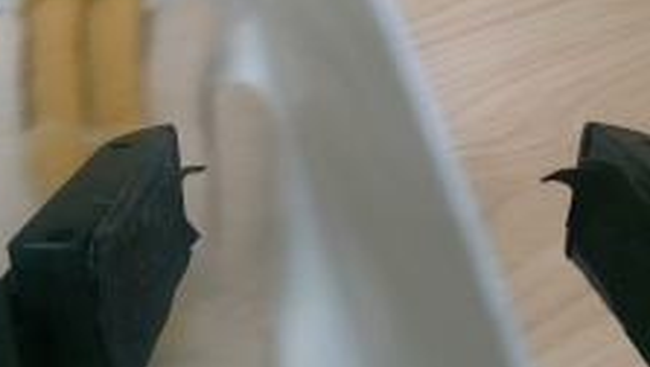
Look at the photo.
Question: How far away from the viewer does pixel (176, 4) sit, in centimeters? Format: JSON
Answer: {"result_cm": 23.3}

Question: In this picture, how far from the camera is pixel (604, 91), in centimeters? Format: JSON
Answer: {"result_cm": 25.6}

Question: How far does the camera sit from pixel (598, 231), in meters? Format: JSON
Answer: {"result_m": 0.097}

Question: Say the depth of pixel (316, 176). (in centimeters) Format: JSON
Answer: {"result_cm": 22.5}

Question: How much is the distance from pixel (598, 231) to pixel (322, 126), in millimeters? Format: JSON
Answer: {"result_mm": 144}

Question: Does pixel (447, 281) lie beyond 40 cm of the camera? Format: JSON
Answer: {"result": false}

